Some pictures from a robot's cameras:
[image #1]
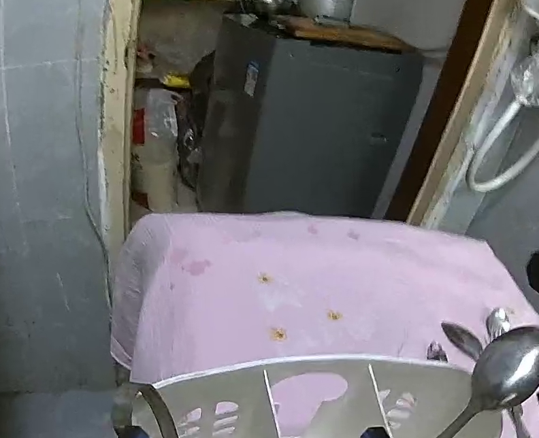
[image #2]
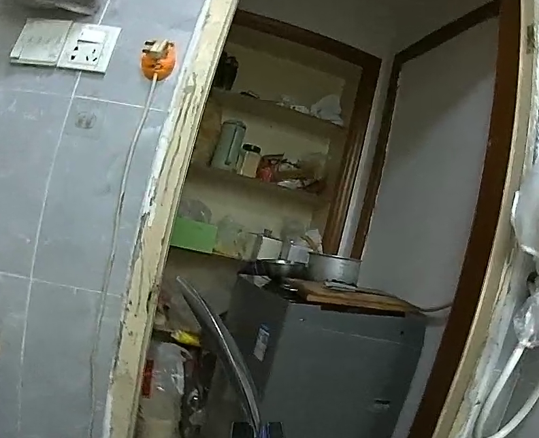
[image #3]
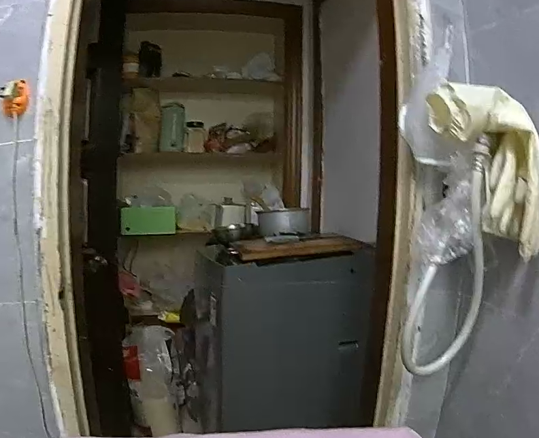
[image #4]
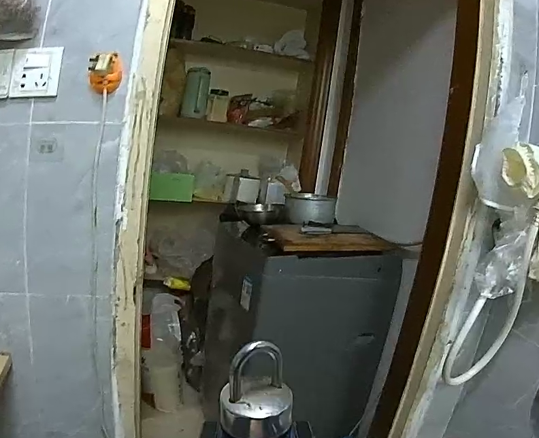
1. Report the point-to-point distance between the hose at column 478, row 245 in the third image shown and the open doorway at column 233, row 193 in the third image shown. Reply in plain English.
From the hose at column 478, row 245 in the third image shown to the open doorway at column 233, row 193 in the third image shown it is 60.0 in.
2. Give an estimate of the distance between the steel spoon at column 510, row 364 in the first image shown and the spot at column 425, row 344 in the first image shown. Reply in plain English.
The actual distance between the steel spoon at column 510, row 364 in the first image shown and the spot at column 425, row 344 in the first image shown is close to 8.3 in.
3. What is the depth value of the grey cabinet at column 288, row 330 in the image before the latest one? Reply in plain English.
Relative to the camera, the grey cabinet at column 288, row 330 in the image before the latest one sits at a depth of 45.3 in.
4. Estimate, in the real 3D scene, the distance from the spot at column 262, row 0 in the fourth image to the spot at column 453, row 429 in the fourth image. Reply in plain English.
The vector from the spot at column 262, row 0 in the fourth image to the spot at column 453, row 429 in the fourth image has a length of 79.7 in.
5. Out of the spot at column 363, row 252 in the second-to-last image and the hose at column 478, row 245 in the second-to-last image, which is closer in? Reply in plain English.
Looking at the spot at column 363, row 252 in the second-to-last image and the hose at column 478, row 245 in the second-to-last image, the camera sits closer to the hose at column 478, row 245 in the second-to-last image.
